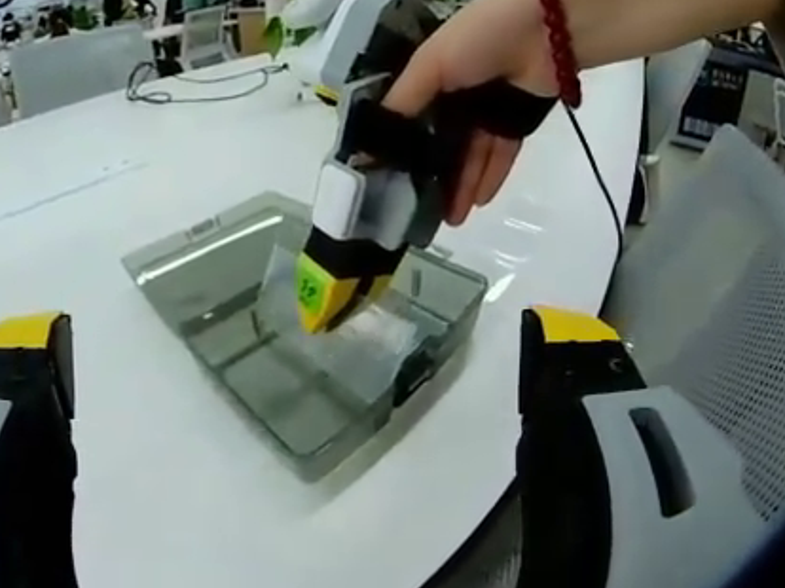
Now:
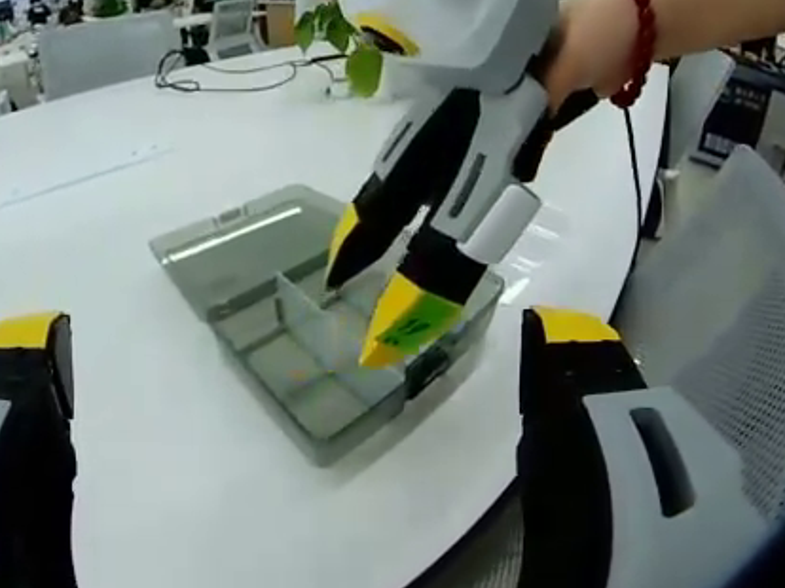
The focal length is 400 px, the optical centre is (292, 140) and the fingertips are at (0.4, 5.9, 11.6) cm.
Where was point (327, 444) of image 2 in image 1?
[310, 460]
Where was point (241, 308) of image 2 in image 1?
[216, 322]
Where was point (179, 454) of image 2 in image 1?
[161, 474]
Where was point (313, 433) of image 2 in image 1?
[295, 449]
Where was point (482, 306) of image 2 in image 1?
[466, 306]
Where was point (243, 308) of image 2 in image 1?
[218, 322]
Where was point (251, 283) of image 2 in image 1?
[225, 296]
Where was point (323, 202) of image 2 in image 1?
[296, 208]
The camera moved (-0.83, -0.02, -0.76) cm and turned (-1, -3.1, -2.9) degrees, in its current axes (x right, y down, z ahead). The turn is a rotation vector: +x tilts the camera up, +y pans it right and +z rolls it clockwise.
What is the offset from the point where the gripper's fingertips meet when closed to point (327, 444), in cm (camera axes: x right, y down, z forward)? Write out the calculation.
Match in image 1: (310, 460)
Lens distortion: too large to triangulate
Depth by eye ≈ 14.4 cm
Right of the camera ≈ 1.6 cm
Down from the camera ≈ 14.0 cm
Offset = (right, down, depth) − fingertips = (1.6, 14.0, 14.4) − (0.4, 5.9, 11.6) = (1.2, 8.1, 2.8) cm
Is that point where the fingertips would close? no
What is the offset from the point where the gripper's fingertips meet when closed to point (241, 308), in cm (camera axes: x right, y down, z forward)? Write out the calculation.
Match in image 1: (216, 322)
Lens distortion: too large to triangulate
Depth by eye ≈ 24.6 cm
Right of the camera ≈ -3.4 cm
Down from the camera ≈ 11.1 cm
Offset = (right, down, depth) − fingertips = (-3.4, 11.1, 24.6) − (0.4, 5.9, 11.6) = (-3.8, 5.2, 13.0) cm
Is that point where the fingertips would close? no
